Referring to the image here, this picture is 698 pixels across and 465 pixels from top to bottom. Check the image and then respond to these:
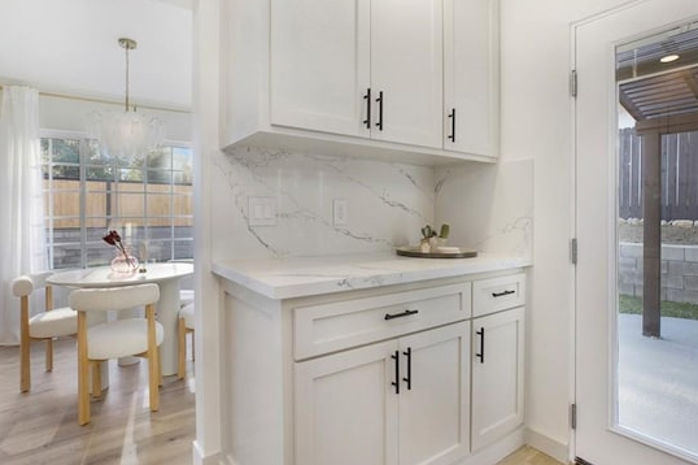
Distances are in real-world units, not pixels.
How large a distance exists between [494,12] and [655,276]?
1.50 meters

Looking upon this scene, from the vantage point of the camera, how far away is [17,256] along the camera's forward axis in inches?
138

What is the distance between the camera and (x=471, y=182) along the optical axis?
215cm

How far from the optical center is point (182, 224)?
452cm

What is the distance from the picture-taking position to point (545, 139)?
1.83 meters

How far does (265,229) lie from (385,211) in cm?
71

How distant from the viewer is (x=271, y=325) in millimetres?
1190

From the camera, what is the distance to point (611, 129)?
1.62m

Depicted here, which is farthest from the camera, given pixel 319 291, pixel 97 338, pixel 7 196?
pixel 7 196

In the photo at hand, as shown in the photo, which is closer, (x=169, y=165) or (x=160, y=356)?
(x=160, y=356)

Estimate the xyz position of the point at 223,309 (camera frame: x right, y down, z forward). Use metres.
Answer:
(-0.53, 0.33, 1.61)

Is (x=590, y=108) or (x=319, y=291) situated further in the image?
(x=590, y=108)

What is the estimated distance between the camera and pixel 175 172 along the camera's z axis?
4.43 m

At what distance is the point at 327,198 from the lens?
190 centimetres

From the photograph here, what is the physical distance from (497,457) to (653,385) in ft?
2.41

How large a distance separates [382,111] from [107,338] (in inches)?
80.7

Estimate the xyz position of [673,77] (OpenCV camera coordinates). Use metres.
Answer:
(1.31, -0.62, 1.50)

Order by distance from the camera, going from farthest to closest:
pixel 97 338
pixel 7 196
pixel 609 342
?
pixel 7 196 > pixel 97 338 > pixel 609 342

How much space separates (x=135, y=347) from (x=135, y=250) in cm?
245

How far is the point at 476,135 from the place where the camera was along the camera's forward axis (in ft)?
6.27

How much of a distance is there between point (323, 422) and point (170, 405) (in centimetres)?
162

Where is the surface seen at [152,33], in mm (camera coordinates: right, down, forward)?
(-1400, -1419, 2653)

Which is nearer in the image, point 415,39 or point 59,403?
point 415,39
